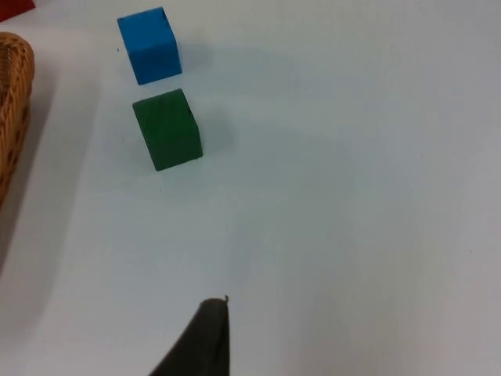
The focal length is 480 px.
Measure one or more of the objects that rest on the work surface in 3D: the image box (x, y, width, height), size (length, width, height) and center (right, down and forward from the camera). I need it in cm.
1. green cube: [133, 89, 70, 82]; [5.1, 4.8, 5.0]; [-7.7, -5.2, 45.7] cm
2. blue cube: [117, 7, 65, 78]; [4.9, 4.8, 5.1]; [-10.3, -14.4, 50.4] cm

